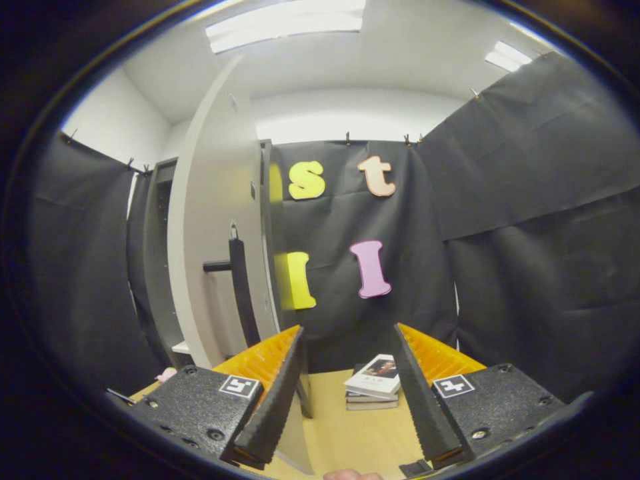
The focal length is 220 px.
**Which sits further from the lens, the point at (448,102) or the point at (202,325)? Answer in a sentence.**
Between the point at (202,325) and the point at (448,102), the greater distance from the camera belongs to the point at (448,102).

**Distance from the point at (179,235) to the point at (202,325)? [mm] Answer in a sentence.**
distance from the point at (202,325) to the point at (179,235) is roughly 82 mm

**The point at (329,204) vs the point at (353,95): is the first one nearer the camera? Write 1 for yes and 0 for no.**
1

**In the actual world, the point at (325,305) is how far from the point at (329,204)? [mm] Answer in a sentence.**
distance from the point at (325,305) to the point at (329,204) is roughly 630 mm

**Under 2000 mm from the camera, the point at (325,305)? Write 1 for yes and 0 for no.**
1

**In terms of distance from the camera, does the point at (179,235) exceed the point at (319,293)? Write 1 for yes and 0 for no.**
0

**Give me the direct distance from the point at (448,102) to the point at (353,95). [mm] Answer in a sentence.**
Between the point at (448,102) and the point at (353,95), the distance is 979 mm.

